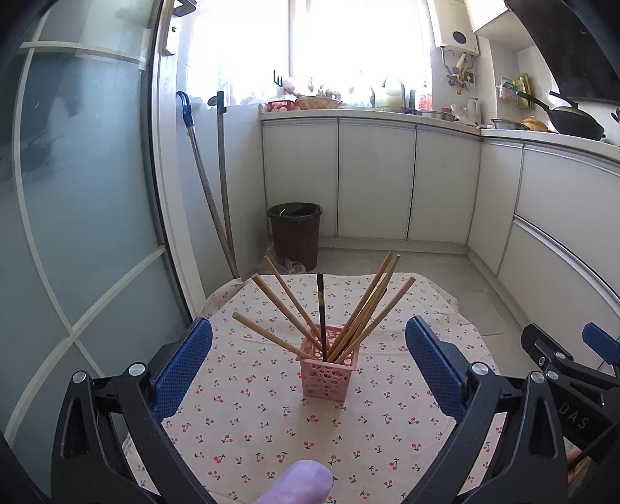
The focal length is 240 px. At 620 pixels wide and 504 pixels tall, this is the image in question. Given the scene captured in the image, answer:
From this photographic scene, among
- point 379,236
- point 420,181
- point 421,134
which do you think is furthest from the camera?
point 379,236

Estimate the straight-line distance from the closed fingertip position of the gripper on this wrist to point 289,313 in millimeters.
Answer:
160

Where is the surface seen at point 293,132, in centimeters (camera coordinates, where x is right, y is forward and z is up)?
(-8.6, 113.1, 62.5)

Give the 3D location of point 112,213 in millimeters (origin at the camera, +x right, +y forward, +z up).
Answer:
(-305, 270, 62)

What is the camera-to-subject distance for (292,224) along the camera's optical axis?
1.048 m

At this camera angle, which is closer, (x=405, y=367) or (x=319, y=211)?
(x=405, y=367)

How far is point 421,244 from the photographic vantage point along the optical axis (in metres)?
1.306

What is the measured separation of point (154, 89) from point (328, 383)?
56.3 cm

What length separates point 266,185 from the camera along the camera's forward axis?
4.200ft

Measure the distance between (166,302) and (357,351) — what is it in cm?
37.6

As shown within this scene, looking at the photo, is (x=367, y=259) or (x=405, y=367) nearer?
(x=405, y=367)

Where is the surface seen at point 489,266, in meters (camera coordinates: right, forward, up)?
(0.923, 0.979, -0.069)

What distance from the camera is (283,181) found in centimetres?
125.4

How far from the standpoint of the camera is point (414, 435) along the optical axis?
246 millimetres

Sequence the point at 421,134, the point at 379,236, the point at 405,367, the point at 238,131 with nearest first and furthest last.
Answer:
the point at 405,367 → the point at 238,131 → the point at 421,134 → the point at 379,236

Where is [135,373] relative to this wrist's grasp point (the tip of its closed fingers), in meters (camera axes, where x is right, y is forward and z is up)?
(-0.061, -0.071, -0.007)

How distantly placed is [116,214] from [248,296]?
37.4 centimetres

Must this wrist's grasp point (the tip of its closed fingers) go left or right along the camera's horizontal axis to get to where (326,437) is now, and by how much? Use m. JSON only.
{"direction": "right", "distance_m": 0.023}

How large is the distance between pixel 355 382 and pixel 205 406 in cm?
25.1

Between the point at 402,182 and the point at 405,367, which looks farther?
the point at 402,182

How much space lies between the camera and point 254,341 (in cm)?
43.9

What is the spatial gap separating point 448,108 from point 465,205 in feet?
2.543

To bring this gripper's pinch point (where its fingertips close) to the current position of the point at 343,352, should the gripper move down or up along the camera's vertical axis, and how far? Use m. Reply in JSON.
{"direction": "down", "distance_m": 0.110}

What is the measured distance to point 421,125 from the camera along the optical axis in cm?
100.8

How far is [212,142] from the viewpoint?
714 millimetres

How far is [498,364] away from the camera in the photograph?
1.878 ft

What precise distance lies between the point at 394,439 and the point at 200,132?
89.0 cm
